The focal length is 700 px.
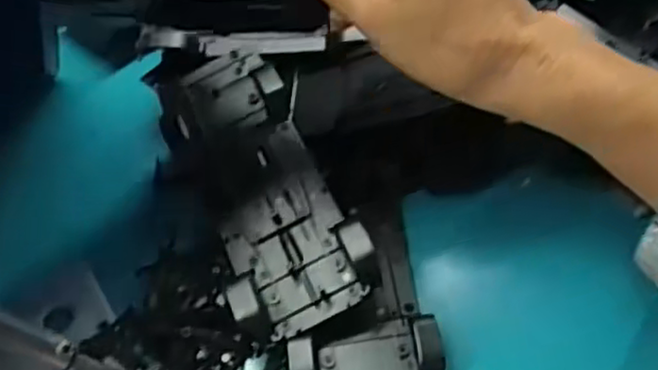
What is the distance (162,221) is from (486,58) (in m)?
0.25

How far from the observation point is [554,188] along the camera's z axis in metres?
0.43

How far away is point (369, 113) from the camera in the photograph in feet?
1.44

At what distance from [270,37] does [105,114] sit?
13.9 centimetres

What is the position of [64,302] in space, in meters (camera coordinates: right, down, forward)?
(-0.155, 0.069, 0.410)

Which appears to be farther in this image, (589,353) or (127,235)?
(127,235)

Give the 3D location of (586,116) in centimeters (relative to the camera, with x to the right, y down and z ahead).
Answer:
(10.2, -2.7, 27.8)

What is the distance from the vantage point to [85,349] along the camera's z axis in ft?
1.25

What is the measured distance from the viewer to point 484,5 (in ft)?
0.90

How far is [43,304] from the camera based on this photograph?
0.41m

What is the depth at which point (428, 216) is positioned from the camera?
45.5cm

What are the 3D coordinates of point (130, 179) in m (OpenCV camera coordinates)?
(-0.133, -0.003, 0.467)

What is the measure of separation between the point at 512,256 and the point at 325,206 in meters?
0.12

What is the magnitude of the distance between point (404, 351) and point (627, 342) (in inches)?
4.68

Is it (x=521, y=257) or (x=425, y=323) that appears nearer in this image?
(x=425, y=323)

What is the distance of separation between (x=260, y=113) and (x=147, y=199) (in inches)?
3.71

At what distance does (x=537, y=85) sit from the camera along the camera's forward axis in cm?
27.7

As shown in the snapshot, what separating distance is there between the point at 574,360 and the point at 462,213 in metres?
0.11

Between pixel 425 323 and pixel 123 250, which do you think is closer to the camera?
pixel 425 323

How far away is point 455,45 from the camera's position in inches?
10.77

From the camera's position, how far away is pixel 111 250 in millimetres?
433
